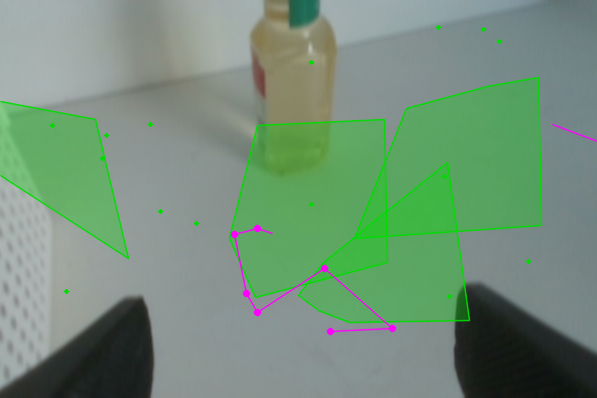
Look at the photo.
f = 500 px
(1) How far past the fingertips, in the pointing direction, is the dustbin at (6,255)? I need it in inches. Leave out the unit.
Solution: 6.7
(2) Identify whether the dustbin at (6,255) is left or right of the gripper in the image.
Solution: left
